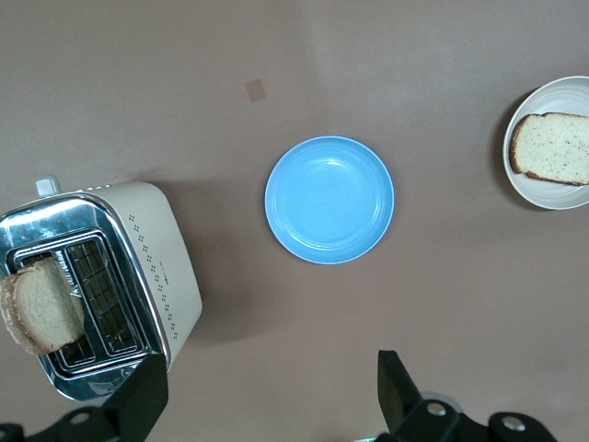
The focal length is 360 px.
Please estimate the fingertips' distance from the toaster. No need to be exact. 30cm.
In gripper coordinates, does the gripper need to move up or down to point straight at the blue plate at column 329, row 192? Up.
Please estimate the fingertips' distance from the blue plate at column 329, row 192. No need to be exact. 42cm.
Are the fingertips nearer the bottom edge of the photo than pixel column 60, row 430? No.
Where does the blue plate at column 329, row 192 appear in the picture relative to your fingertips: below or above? Above.
